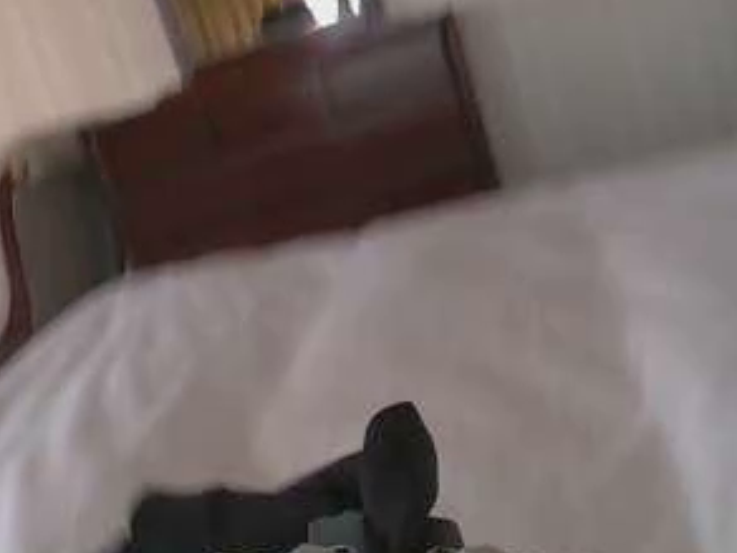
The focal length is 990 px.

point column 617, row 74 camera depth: 10.5 feet
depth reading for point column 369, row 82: 9.3 feet
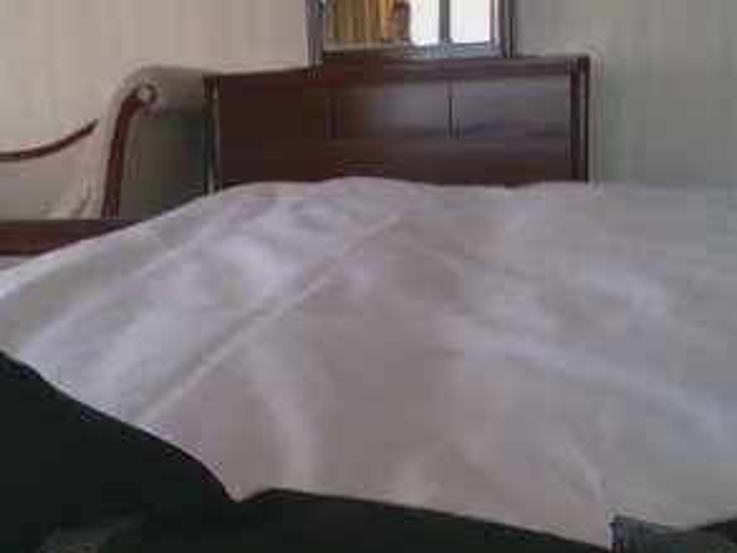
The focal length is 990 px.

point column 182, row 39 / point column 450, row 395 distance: 11.0 feet
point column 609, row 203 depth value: 3.6 feet
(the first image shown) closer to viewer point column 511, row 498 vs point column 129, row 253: point column 511, row 498
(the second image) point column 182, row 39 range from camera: 11.8 feet
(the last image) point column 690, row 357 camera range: 1.5 feet
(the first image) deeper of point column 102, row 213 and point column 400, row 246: point column 102, row 213
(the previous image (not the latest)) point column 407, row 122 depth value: 9.3 feet
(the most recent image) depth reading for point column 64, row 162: 11.9 feet
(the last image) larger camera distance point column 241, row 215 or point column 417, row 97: point column 417, row 97
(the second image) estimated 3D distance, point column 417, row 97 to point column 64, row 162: 4.7 feet
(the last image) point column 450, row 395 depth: 1.4 feet
